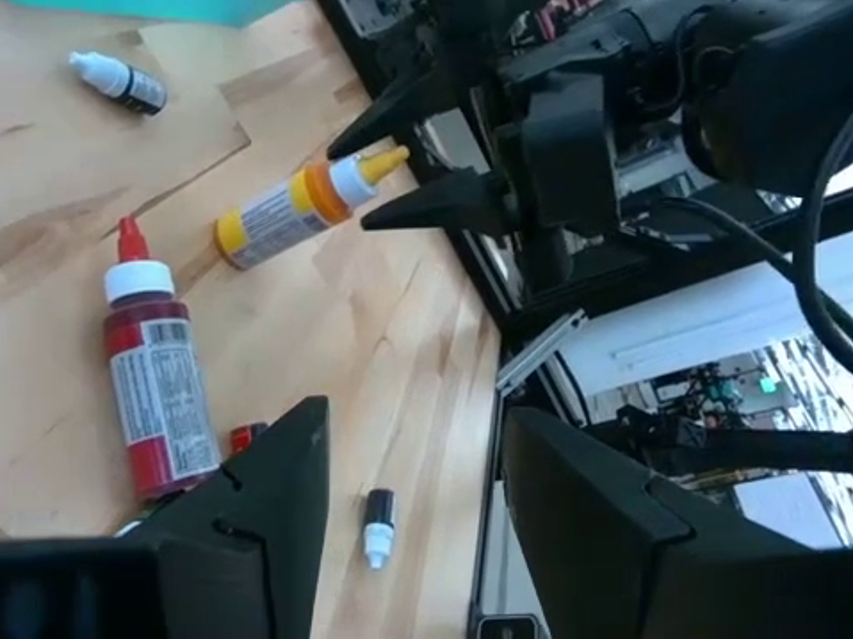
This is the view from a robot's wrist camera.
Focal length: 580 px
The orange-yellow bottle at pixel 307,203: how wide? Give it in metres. Just about 0.032 metres.
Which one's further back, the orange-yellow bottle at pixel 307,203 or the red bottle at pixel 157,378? The orange-yellow bottle is the farther one.
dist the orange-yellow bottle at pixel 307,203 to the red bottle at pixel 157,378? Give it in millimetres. Just about 125 millimetres.
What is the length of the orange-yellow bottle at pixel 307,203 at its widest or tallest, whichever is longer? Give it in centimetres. 11.6 centimetres, roughly.
